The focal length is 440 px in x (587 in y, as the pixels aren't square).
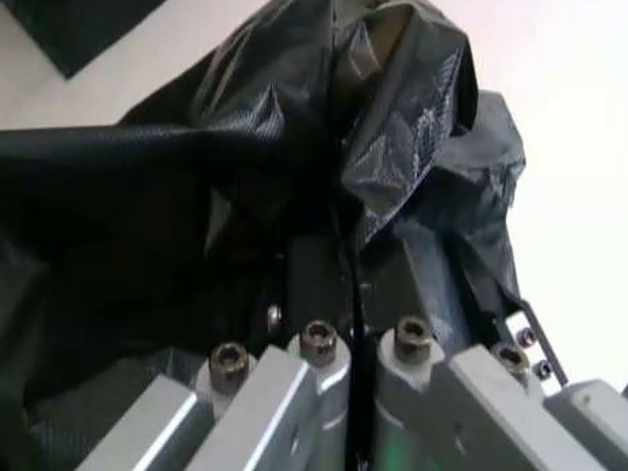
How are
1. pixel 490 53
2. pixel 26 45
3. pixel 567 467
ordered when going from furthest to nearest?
pixel 490 53, pixel 26 45, pixel 567 467

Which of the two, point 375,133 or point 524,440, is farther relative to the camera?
point 375,133

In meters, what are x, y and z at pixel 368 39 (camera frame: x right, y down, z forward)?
(0.017, -0.045, 0.135)

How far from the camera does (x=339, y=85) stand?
0.443ft

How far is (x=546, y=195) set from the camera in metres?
0.740

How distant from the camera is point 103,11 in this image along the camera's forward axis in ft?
1.251

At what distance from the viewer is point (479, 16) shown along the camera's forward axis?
61.6 centimetres

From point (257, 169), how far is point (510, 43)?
2.045 feet

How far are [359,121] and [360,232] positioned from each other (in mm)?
25

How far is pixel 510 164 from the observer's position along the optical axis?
19.2 centimetres

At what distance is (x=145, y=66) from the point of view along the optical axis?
456 millimetres

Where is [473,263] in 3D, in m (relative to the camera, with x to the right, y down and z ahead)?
(0.065, 0.008, 0.182)

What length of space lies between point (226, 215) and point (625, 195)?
81.2 centimetres

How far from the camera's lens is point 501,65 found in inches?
26.27

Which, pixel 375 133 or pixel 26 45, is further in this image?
pixel 26 45

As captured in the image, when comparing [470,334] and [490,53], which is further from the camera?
[490,53]

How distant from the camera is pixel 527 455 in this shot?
6.4 centimetres

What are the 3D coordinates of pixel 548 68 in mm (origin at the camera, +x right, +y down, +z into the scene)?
(352, -188, 662)

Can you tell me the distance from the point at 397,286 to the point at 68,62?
1.294 ft

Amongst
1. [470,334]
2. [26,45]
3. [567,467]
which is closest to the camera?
[567,467]

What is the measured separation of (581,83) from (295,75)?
2.284 feet

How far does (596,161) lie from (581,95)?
10.1cm

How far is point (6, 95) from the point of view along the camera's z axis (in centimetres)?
41.1
